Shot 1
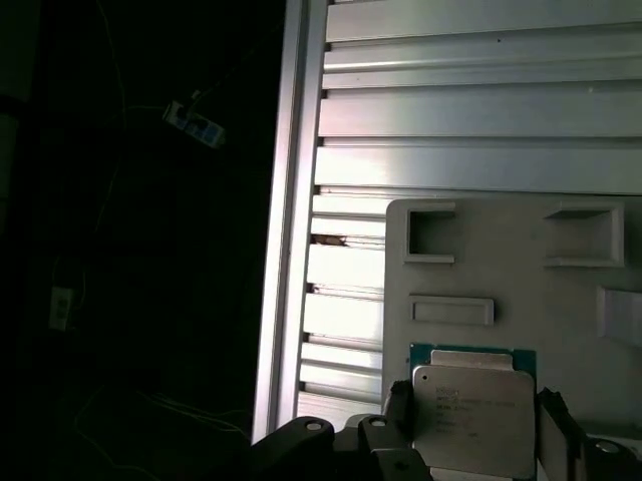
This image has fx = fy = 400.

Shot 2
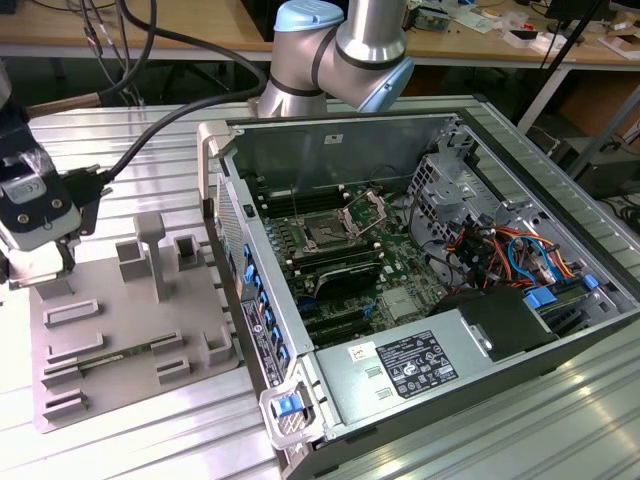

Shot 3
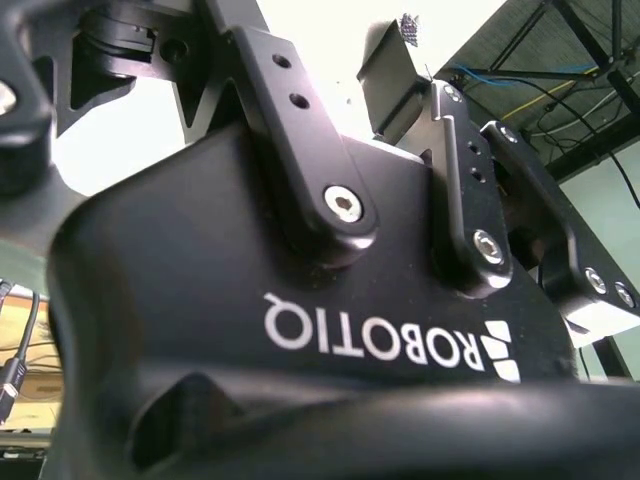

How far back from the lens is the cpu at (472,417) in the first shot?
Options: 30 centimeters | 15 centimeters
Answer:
15 centimeters
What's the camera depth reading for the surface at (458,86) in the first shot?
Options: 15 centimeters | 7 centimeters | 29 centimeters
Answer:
29 centimeters
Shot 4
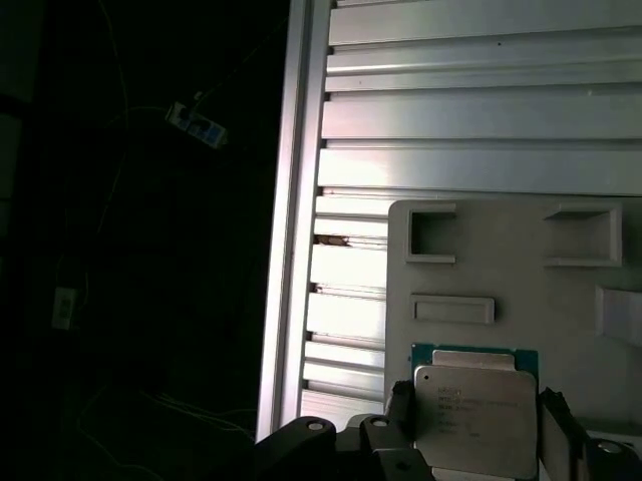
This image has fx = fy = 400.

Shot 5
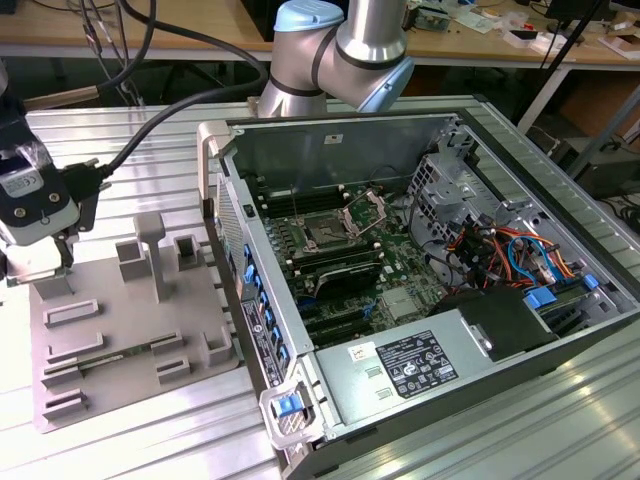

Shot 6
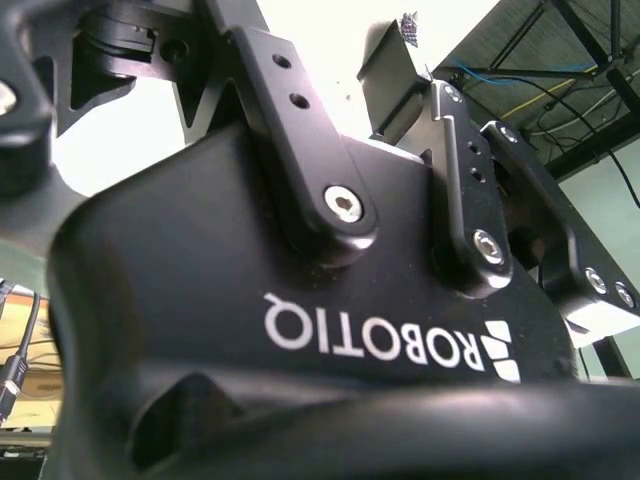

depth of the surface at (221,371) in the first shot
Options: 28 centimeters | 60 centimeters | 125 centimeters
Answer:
125 centimeters
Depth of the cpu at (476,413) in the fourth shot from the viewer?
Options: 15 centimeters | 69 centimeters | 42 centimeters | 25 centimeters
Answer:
15 centimeters
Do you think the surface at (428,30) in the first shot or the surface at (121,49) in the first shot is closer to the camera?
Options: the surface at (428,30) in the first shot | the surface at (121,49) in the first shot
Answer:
the surface at (428,30) in the first shot
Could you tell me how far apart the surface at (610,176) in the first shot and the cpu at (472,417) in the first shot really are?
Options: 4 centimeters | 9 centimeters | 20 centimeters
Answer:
20 centimeters
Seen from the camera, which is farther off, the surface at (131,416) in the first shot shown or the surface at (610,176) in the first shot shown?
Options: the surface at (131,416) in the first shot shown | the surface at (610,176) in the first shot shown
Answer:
the surface at (131,416) in the first shot shown
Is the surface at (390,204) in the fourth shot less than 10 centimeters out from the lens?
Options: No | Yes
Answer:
No
